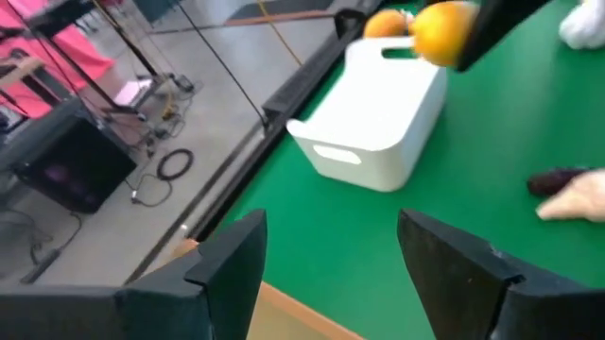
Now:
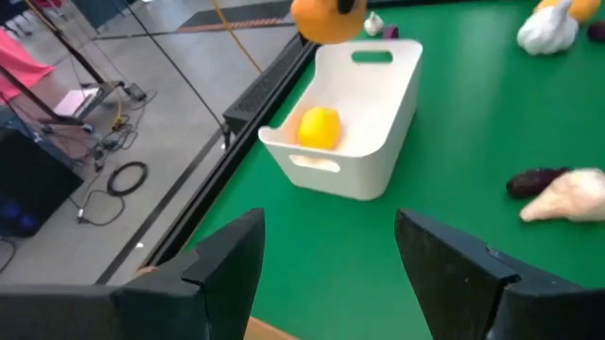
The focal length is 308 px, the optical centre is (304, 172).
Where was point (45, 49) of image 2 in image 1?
[108, 44]
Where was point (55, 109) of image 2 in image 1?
[115, 99]
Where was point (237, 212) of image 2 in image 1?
[267, 197]
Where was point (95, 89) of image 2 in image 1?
[149, 80]
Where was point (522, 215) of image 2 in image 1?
[539, 213]
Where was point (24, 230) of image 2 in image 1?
[87, 207]
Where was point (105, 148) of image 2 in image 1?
[156, 136]
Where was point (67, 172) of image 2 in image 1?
[124, 157]
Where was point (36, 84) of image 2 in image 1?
[100, 76]
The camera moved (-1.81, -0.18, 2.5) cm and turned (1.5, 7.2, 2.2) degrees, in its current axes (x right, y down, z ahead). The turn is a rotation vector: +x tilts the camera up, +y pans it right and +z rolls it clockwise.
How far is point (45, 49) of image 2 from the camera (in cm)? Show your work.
Match in image 1: (108, 44)
Lens distortion: small
Without the rotation = (108, 44) rotated by (-1.5, -7.2, -2.2) degrees = (46, 51)
Disparity in y = 51 - 49 = 2 px, too small to triangulate
Estimated depth: about 356.4 cm
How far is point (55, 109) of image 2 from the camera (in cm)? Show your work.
Match in image 1: (115, 99)
Lens distortion: small
Without the rotation = (115, 99) rotated by (-1.5, -7.2, -2.2) degrees = (55, 110)
Disparity in y = 110 - 109 = 1 px, too small to triangulate
Estimated depth: about 258.7 cm
